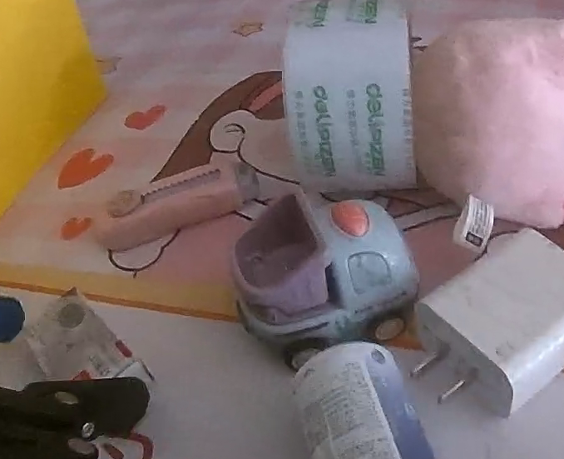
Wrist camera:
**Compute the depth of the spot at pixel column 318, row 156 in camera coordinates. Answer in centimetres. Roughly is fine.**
23 centimetres

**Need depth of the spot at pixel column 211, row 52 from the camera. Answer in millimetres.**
402 millimetres

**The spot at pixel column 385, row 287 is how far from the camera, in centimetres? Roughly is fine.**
20 centimetres

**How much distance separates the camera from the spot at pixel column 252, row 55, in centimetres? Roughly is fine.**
39 centimetres

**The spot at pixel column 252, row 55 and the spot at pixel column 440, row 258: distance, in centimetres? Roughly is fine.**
21 centimetres

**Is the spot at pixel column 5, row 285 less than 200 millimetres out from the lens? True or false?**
false

